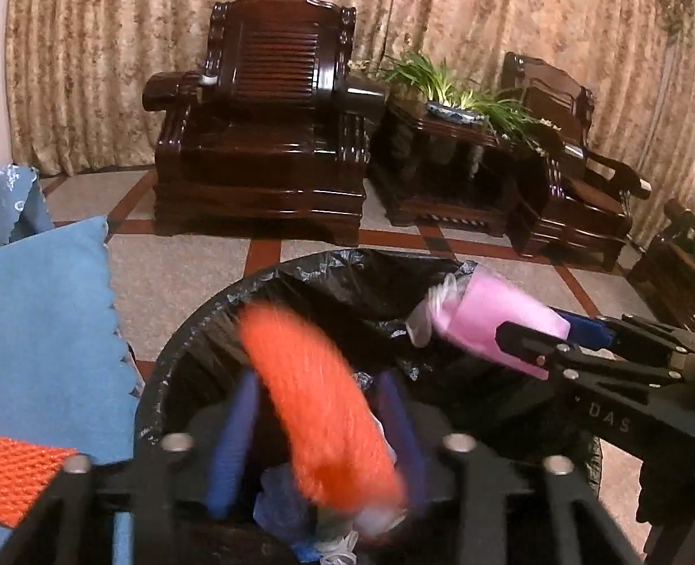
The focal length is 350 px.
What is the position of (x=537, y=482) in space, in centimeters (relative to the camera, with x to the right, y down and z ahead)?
(4.7, 4.7, 6.4)

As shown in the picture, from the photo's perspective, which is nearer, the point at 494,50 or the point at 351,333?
the point at 351,333

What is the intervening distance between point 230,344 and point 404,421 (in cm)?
20.4

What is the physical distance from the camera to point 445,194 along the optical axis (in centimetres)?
162.5

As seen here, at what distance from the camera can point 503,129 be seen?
4.576ft

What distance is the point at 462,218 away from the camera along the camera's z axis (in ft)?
5.202

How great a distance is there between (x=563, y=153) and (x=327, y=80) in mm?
1142

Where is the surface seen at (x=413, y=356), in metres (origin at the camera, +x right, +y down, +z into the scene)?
(0.071, 0.078, 0.356)

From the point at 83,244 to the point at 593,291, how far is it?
195.1cm

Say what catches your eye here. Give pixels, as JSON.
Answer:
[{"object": "black bin bag", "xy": [426, 281]}]

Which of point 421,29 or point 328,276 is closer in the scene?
point 328,276

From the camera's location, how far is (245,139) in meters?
1.184

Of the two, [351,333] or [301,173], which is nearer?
[351,333]

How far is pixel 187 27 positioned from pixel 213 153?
104.6 cm

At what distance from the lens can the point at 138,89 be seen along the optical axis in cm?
151.3

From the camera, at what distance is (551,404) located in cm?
24.3

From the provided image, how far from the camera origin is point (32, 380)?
0.635ft

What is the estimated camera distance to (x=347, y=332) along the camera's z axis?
35.1 centimetres
